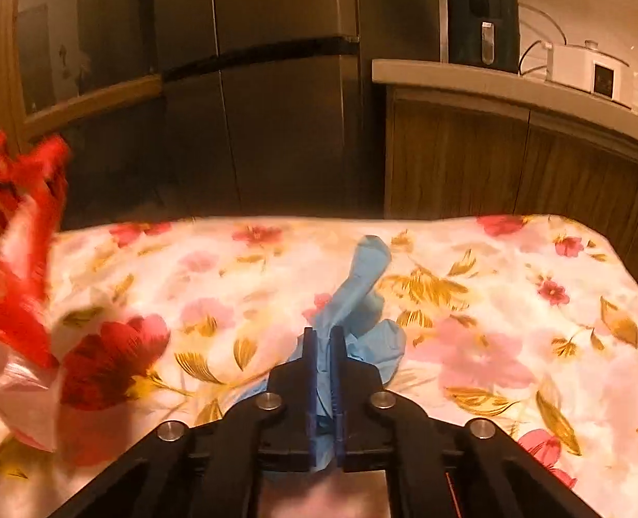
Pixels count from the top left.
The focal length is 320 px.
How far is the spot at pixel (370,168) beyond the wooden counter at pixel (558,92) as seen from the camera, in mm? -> 319 millimeters
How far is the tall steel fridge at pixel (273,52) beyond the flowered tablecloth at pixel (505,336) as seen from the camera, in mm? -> 407 millimeters
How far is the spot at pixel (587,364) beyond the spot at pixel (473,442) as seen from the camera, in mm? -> 87 millimeters
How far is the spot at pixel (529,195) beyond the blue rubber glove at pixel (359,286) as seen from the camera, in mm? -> 414 millimeters
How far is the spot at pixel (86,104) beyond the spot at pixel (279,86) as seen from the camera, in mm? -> 97 millimeters
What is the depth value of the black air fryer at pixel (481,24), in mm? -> 603 millimeters
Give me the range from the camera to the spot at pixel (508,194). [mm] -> 578 millimeters
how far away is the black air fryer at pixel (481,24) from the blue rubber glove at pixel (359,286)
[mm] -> 901 millimeters
